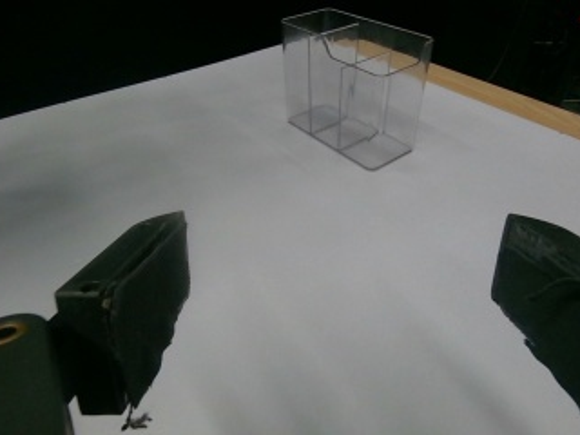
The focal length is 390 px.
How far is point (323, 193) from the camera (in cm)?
32.4
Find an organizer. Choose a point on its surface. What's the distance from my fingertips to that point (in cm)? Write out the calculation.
Where the fingertips would meet: at (332, 247), depth ≈ 11.2 cm
Organizer: at (377, 49), depth ≈ 34.4 cm
Forward = object depth - fingertip depth = 34.4 - 11.2 = 23.2 cm
Right of the fingertips ≈ 5.8 cm
Down from the fingertips ≈ -15.6 cm
Straight-line distance = sqrt(forward^2 + right^2 + down^2) = sqrt(23.2^2 + 5.8^2 + (-15.6)^2) = 28.6 cm
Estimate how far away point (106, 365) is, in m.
0.067
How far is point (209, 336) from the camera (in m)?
0.230
